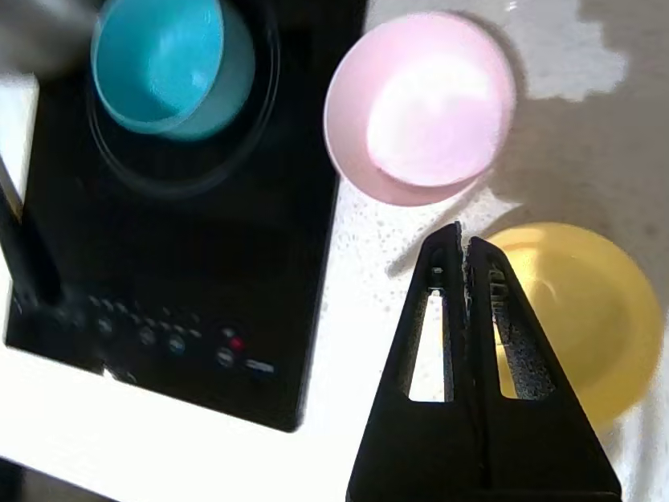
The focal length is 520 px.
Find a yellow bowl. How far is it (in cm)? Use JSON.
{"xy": [584, 316], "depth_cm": 29.5}
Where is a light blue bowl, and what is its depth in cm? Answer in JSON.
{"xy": [163, 53], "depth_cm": 41.6}
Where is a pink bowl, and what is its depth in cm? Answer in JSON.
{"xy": [418, 108], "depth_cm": 36.1}
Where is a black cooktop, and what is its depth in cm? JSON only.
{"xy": [175, 254], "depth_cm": 41.9}
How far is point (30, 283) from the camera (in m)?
0.454
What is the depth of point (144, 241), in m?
0.429
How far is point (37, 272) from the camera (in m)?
0.460
